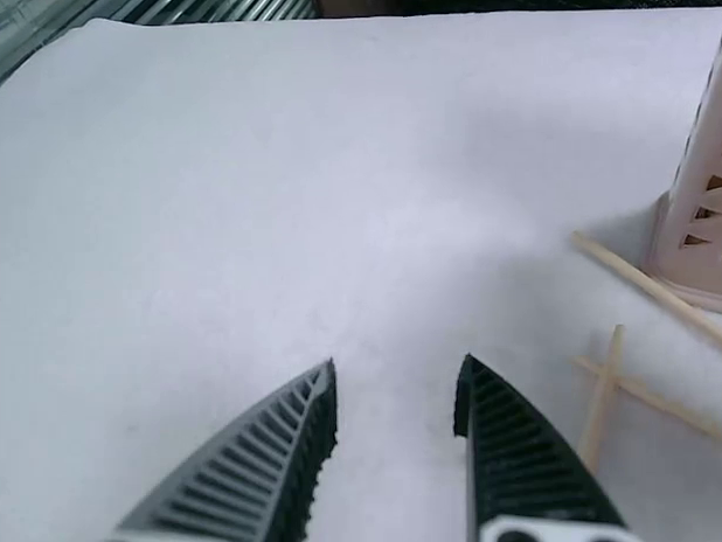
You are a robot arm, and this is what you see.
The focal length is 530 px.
**Question:** delta depth the spot at (x=416, y=71) vs the spot at (x=479, y=178)? Answer in a sentence.
**Answer:** The gap is 8 centimeters.

**Question:** delta depth the spot at (x=134, y=393) vs the basket seen at (x=705, y=189)? Answer in a sentence.
**Answer:** The gap is 6 centimeters.

**Question:** delta depth the spot at (x=34, y=158) vs the spot at (x=721, y=181)? Answer in a sentence.
**Answer:** The gap is 20 centimeters.

**Question:** I need to know if the spot at (x=397, y=233) is closer than 50 centimeters to the camera. Yes or no?
**Answer:** Yes

**Question:** i need the depth for the spot at (x=299, y=207)
Answer in a sentence.
**Answer:** Its depth is about 31 centimeters.

**Question:** Work out how far the basket seen at (x=705, y=189) is from the spot at (x=134, y=393). Tell me briefly.
**Answer:** Just about 25 centimeters.

